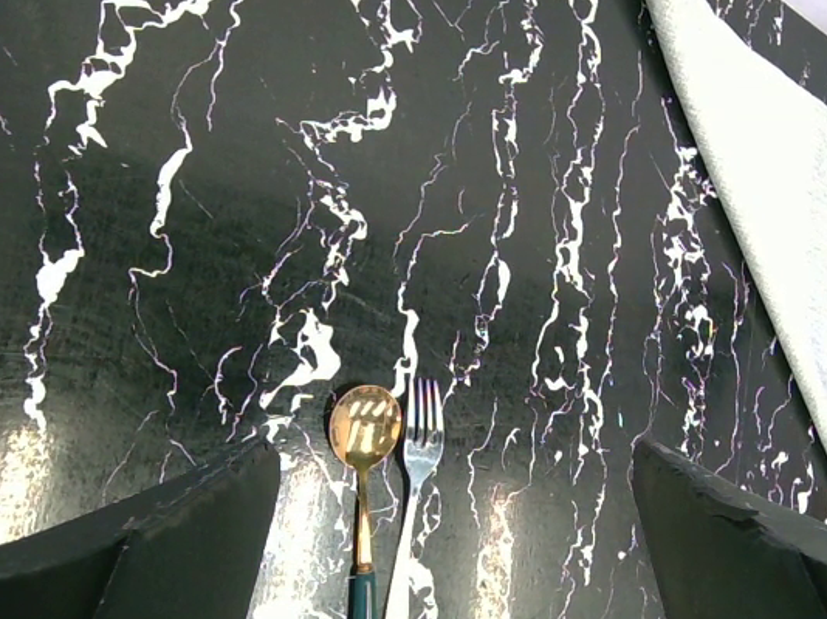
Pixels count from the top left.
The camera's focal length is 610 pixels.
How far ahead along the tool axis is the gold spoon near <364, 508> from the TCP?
7.8cm
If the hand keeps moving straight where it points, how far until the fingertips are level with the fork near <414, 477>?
9.6cm
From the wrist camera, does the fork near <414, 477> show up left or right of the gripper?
Left
